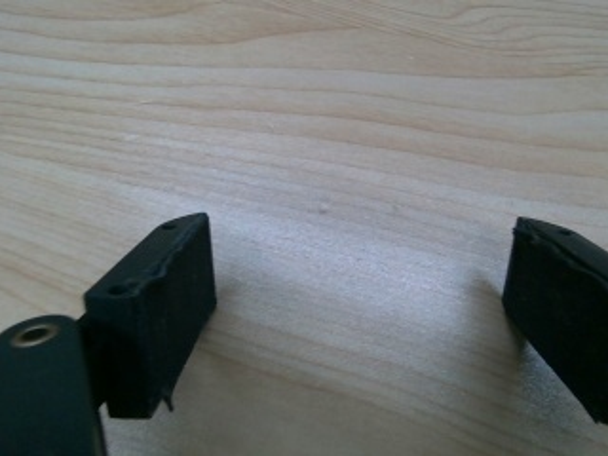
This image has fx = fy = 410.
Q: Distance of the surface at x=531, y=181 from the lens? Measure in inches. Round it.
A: Estimated at 5 inches.
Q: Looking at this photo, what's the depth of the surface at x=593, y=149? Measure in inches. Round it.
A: About 5 inches from the camera.
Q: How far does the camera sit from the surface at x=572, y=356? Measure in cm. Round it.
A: The camera is 7 centimeters from the surface at x=572, y=356.
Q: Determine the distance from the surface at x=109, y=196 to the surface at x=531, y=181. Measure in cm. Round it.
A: About 12 centimeters, straight-line.
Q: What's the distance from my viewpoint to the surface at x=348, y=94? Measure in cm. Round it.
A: 13 centimeters or so.
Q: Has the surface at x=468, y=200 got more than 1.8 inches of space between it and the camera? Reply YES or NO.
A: YES
